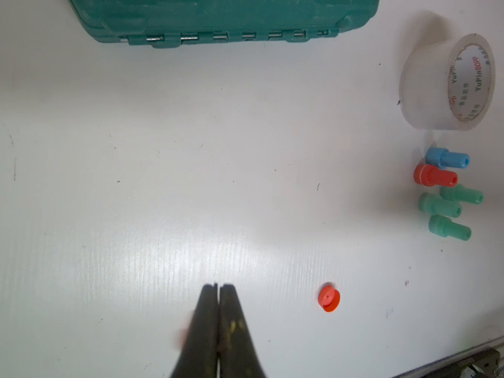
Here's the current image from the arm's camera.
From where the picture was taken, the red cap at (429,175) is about 31.4 centimetres away.
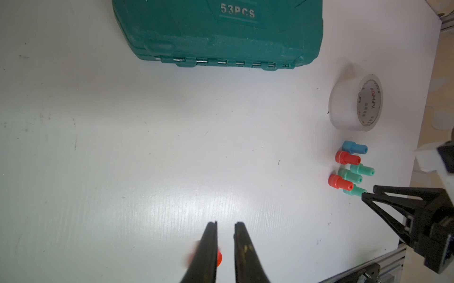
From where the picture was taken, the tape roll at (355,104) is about 27.7 centimetres away.
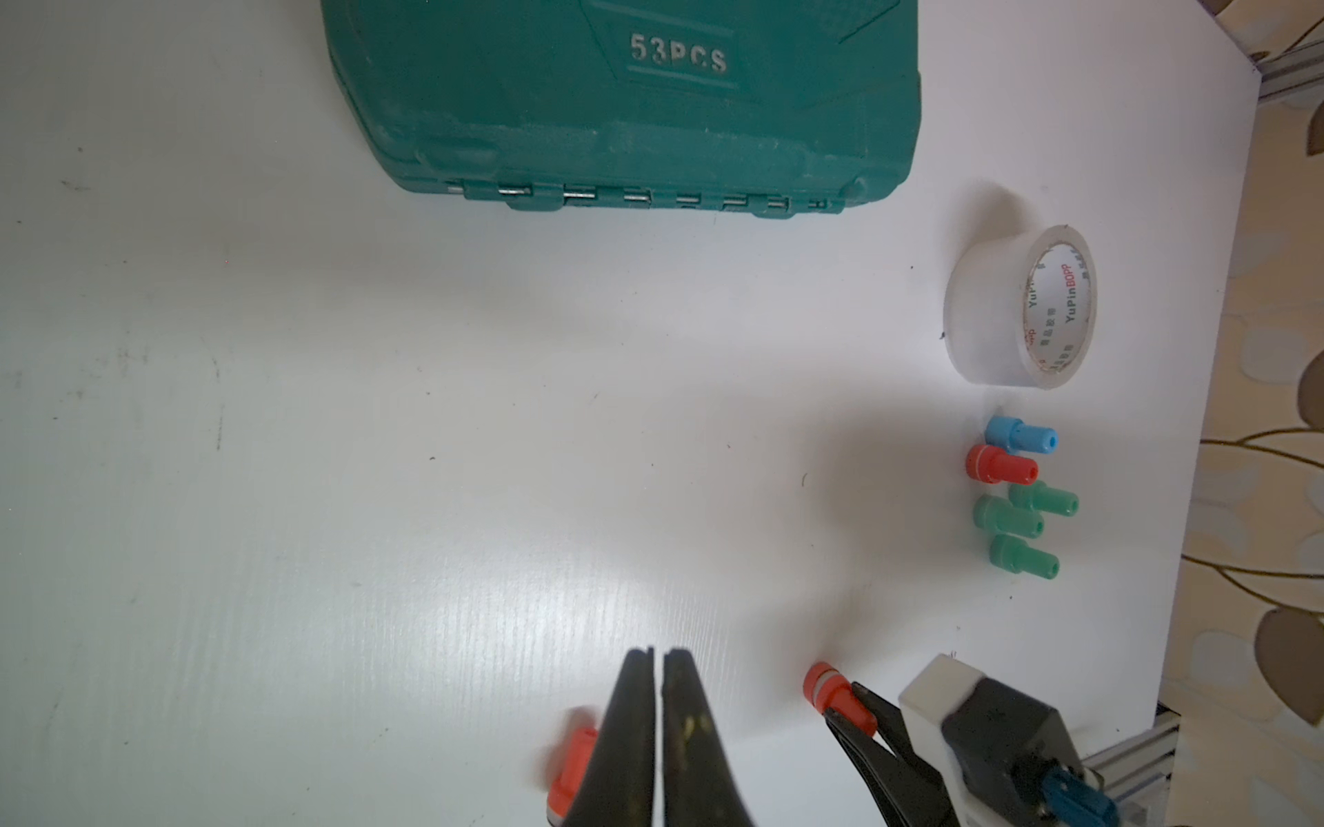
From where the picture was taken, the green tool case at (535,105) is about 15.0 centimetres away.
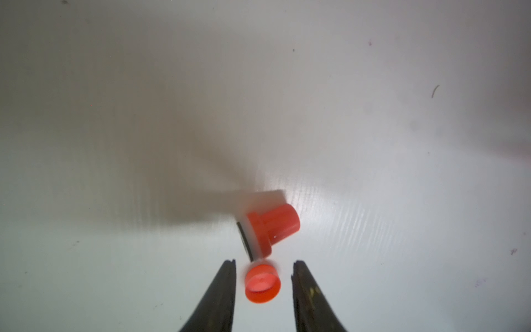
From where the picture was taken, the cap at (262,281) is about 13.5 centimetres away.
